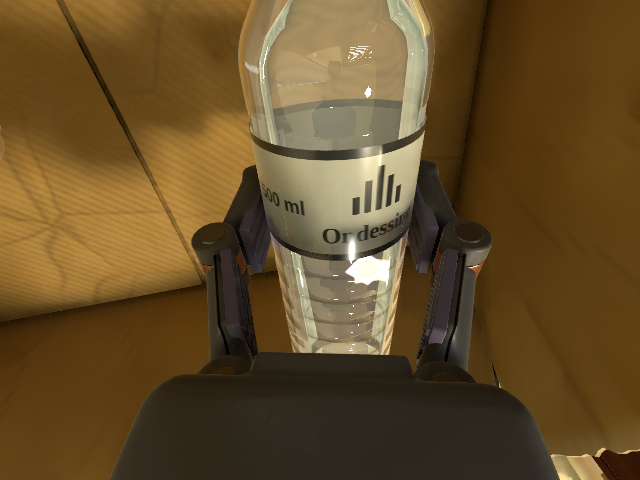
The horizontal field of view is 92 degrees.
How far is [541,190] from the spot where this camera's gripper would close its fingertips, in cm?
11.0

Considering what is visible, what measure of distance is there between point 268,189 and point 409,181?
0.151ft

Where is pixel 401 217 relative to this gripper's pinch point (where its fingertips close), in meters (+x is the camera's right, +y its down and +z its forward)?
(0.020, 0.010, -0.030)

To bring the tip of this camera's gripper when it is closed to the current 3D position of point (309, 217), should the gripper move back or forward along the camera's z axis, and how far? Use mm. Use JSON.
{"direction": "back", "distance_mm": 39}

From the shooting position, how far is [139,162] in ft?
0.656

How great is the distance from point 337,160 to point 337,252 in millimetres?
32

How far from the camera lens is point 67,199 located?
208 millimetres

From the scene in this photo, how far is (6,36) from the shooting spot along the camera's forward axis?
0.154 meters

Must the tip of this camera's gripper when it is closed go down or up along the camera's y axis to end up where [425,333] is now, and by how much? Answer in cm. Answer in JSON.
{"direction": "down", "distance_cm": 4.3}

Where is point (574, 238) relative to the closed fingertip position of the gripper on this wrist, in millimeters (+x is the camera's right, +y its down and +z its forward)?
(112, 17, 9)

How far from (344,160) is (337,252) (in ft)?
0.106

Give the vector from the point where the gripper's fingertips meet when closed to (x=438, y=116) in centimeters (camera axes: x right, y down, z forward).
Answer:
(7.2, -6.6, 7.2)

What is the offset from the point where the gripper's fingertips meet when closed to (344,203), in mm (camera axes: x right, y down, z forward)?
(-1, 7, -44)

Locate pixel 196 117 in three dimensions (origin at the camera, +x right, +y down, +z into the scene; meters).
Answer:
(-0.076, -0.075, 0.188)

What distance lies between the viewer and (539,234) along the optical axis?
16.5cm

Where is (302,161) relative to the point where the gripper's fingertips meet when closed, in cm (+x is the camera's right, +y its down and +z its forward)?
(-1.3, -0.4, -5.0)

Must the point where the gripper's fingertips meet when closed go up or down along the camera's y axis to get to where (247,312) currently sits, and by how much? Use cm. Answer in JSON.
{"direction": "down", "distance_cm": 4.1}

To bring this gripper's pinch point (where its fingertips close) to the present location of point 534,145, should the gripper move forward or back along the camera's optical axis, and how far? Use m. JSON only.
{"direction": "forward", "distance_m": 0.024}

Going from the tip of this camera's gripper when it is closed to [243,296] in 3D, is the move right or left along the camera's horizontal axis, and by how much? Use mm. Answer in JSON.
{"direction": "left", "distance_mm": 32}

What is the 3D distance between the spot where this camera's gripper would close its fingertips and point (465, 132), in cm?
13.8
